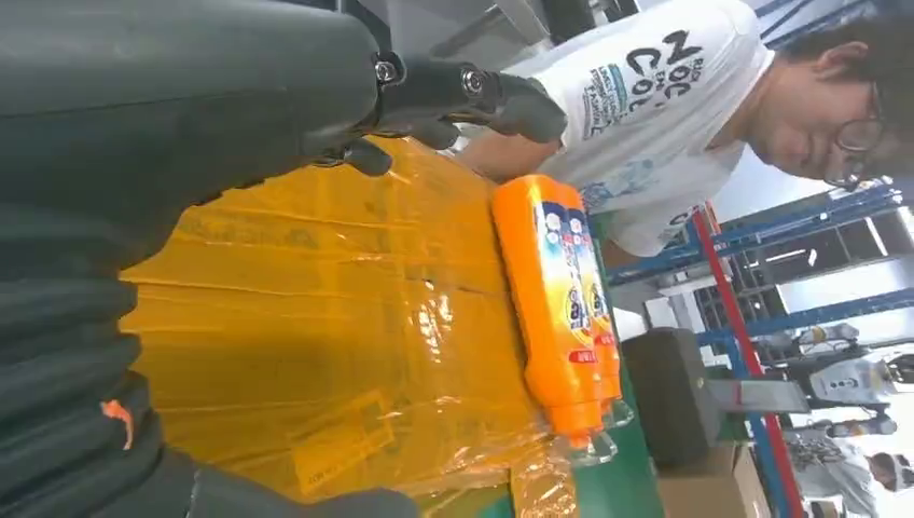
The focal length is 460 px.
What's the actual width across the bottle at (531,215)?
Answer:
0.07 m
